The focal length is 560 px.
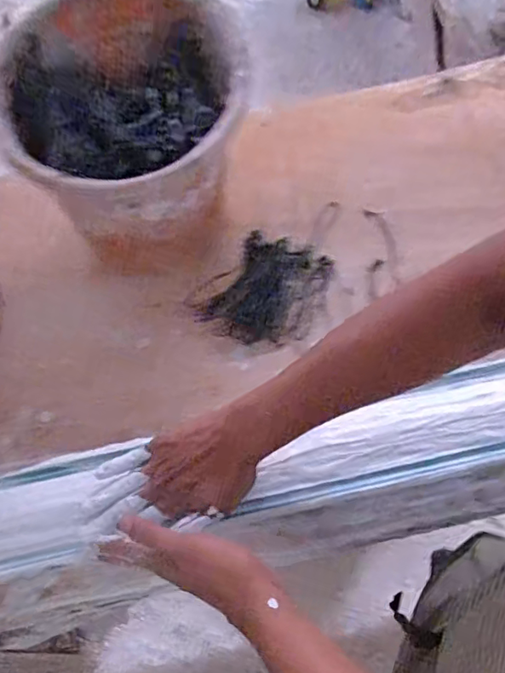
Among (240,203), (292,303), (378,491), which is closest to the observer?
(378,491)

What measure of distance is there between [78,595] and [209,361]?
312 mm

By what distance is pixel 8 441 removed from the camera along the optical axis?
0.66m

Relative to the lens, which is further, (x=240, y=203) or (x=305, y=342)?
(x=240, y=203)

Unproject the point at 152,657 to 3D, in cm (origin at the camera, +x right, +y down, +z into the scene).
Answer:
(-24.3, 77.3, 121.6)

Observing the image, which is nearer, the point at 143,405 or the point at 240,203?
the point at 143,405

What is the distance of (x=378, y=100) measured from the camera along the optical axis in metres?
0.90

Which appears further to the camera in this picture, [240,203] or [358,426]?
[240,203]

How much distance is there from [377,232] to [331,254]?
6.8 centimetres

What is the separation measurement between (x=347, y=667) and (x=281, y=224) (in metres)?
0.58

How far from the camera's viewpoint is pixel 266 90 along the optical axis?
86.84 inches

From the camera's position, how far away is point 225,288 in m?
0.73

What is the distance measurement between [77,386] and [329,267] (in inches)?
13.63

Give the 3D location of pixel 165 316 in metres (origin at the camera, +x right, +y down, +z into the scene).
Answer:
(-0.109, -0.016, 0.728)

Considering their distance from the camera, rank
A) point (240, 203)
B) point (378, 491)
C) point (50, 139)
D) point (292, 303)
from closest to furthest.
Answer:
point (378, 491)
point (50, 139)
point (292, 303)
point (240, 203)

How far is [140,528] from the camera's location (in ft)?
1.32

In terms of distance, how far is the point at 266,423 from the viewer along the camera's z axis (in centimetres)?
50.1

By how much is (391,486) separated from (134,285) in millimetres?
403

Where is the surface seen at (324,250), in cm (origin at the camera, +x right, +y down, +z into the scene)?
(8.8, -9.6, 76.9)

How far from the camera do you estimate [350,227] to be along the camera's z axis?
0.79 metres

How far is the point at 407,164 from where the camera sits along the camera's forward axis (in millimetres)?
841

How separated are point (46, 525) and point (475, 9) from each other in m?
1.38

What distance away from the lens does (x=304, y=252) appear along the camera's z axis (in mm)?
761
